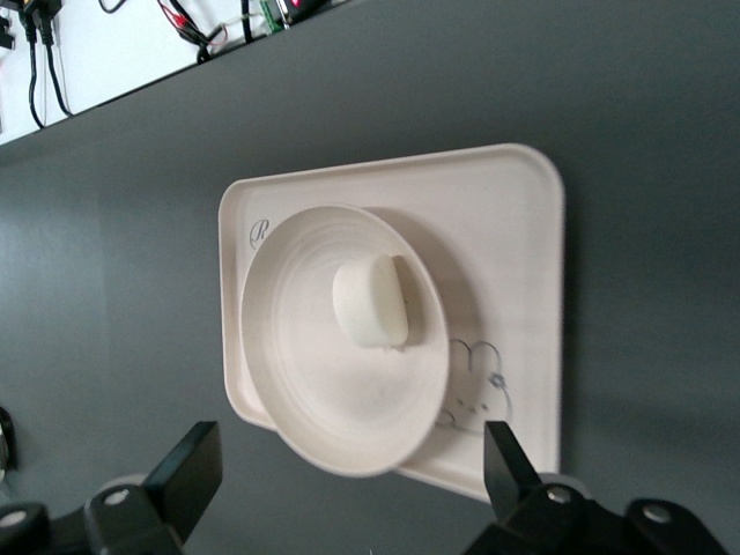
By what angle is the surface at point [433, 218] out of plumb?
88 deg
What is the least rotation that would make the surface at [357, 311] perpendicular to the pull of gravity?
18 deg
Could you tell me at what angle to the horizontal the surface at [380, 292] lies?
66 deg
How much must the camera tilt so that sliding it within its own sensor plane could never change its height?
36 deg
